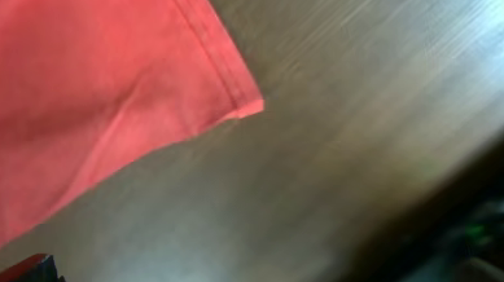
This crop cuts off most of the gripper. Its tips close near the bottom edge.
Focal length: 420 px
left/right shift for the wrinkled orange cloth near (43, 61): left 11.2 cm
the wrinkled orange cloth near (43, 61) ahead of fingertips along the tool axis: 14.2 cm
